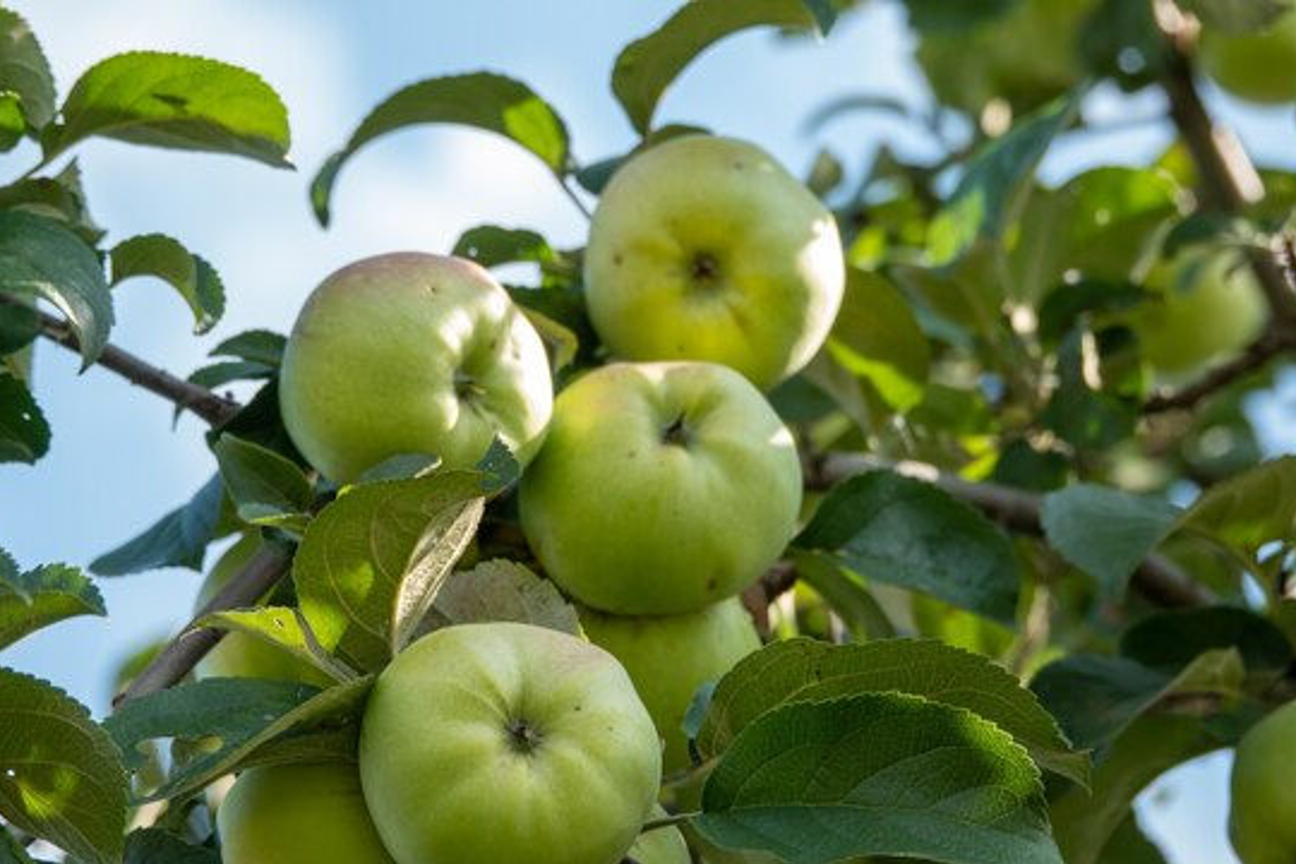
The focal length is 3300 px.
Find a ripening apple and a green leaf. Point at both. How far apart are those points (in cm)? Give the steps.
Ripening apple: pixel (507, 762), depth ≈ 71.5 cm
Green leaf: pixel (886, 673), depth ≈ 76.2 cm
Difference across the image ≈ 8.8 cm
Depth difference = 76.2 - 71.5 = 4.7 cm
Total distance = sqrt(difference across the image^2 + depth difference^2) = sqrt(8.8^2 + 4.7^2) = 10.0 cm
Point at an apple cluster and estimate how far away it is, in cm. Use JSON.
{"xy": [601, 517], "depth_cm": 82.9}
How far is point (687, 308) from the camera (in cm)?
91.7
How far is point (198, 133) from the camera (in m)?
0.909
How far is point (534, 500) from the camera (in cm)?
84.7
